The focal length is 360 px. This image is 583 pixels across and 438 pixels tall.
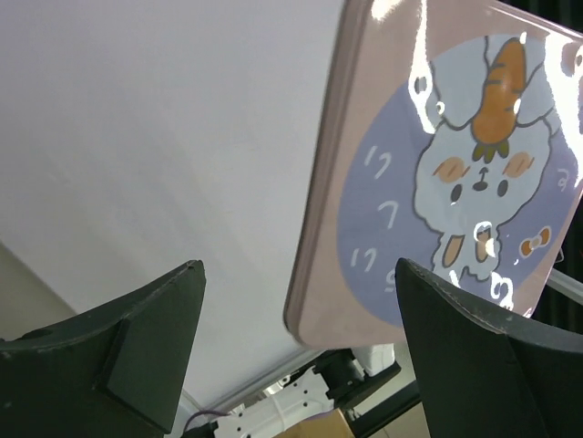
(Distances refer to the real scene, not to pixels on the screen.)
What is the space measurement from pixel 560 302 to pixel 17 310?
3166 mm

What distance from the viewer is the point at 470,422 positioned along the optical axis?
3.28 inches

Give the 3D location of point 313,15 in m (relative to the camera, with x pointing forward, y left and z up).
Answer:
(0.656, -0.033, 0.378)

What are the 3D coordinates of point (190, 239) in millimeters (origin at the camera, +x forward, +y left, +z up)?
(742, 220, -41)

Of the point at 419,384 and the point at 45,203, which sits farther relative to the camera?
the point at 45,203

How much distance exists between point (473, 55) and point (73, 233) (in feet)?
2.343

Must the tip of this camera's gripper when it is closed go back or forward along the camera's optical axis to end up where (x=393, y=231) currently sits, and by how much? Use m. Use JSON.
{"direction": "forward", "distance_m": 0.036}

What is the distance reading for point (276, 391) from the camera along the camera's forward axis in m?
0.621

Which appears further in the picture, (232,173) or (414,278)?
(232,173)

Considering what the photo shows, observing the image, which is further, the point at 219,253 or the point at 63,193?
the point at 219,253

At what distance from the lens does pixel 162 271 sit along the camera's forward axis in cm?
74.9

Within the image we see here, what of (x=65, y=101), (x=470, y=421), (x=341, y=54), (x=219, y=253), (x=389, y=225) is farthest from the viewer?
(x=219, y=253)

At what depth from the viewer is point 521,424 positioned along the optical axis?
67mm

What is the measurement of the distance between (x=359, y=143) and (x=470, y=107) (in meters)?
0.066

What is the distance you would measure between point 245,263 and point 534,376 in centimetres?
76.3

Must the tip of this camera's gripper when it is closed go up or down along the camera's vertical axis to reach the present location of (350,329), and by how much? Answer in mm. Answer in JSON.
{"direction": "down", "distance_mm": 42}

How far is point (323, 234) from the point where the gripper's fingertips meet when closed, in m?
0.025

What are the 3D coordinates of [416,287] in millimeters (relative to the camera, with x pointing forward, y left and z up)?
(120, -41, -23)

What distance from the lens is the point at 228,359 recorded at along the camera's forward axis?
2.924 ft

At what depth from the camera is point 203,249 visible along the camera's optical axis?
759 mm

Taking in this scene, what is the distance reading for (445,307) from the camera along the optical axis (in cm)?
9.7

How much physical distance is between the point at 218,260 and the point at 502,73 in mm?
685

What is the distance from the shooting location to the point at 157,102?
0.627 m

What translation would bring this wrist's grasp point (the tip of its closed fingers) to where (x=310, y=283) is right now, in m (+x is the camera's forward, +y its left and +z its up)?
(0.026, -0.006, -0.012)

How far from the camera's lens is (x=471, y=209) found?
0.203 m

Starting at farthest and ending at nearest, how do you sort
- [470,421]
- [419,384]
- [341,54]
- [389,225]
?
[389,225]
[341,54]
[419,384]
[470,421]

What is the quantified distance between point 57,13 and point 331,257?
624 mm
